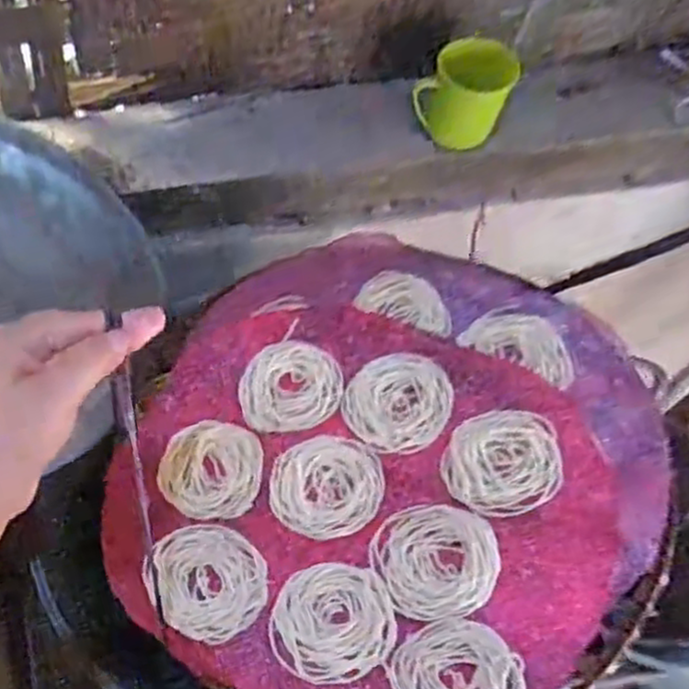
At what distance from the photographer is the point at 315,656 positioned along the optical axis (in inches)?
17.77

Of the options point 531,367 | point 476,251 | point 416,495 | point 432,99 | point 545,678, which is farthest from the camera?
point 476,251

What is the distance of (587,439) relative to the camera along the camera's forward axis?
1.804ft

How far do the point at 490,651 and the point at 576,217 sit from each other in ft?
1.816

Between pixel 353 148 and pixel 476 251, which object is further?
pixel 476 251

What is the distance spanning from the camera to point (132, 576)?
0.467m

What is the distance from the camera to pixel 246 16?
0.787 metres

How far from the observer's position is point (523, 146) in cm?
93.4

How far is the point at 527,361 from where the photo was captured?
1.927ft

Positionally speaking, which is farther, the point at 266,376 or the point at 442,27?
the point at 442,27

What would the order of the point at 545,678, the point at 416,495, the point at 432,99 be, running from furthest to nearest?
the point at 432,99
the point at 416,495
the point at 545,678

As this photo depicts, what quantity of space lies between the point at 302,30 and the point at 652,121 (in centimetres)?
40.7

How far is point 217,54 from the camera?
81.1cm

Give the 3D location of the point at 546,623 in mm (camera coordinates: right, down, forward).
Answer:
(129, 182, 476)

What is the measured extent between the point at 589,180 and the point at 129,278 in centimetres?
58.8

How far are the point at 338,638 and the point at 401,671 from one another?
4.5 centimetres

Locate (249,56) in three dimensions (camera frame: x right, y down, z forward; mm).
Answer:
(-106, -276, 821)

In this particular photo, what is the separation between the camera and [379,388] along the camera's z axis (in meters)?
0.560

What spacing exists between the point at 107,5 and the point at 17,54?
0.096 meters

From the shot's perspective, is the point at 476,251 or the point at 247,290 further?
the point at 476,251

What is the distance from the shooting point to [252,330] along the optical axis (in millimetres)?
589

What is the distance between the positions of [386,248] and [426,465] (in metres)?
0.189

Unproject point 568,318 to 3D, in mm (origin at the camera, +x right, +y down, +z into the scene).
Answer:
(160, -9, 610)
